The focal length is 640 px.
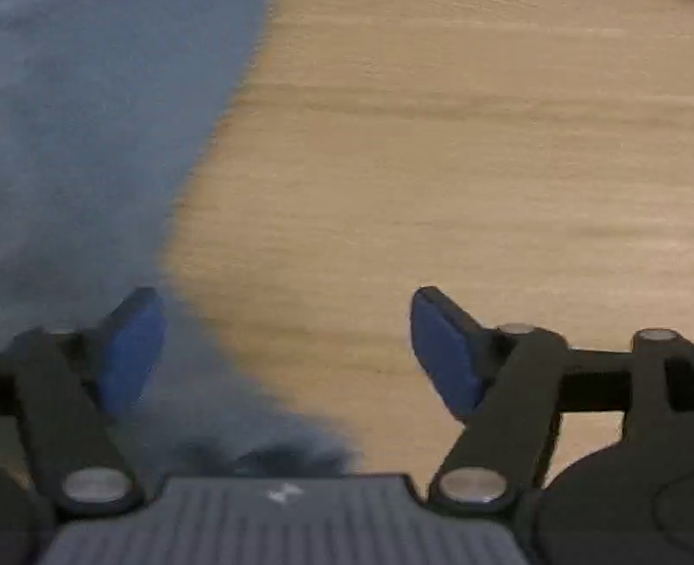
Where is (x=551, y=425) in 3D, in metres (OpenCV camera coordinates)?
(0.027, 0.019, 0.080)

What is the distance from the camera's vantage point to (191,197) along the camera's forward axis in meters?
0.283

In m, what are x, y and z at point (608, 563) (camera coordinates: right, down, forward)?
(0.025, 0.028, 0.054)

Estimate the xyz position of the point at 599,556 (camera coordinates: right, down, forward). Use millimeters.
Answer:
(25, 27, 55)

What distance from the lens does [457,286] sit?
0.815ft

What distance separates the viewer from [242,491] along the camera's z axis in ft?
0.213

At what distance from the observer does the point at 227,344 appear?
241mm

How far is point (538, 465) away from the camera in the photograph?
2.84 inches

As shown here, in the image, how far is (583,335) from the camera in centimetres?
22.9

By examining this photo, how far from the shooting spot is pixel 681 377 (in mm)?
91

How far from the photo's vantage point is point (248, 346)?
0.788 ft

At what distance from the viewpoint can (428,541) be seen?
0.193 feet
